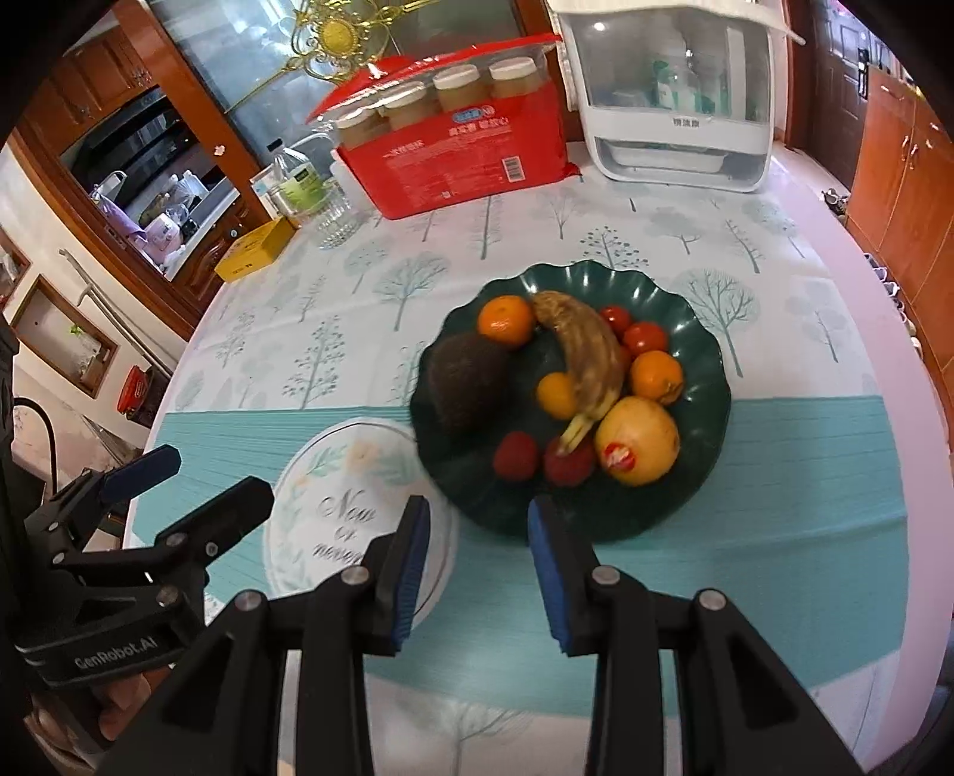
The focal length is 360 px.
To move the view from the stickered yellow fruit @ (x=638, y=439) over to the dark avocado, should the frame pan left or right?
left
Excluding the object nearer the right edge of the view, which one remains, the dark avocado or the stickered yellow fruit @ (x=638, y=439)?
the dark avocado
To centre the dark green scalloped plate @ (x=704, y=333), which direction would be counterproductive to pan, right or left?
left
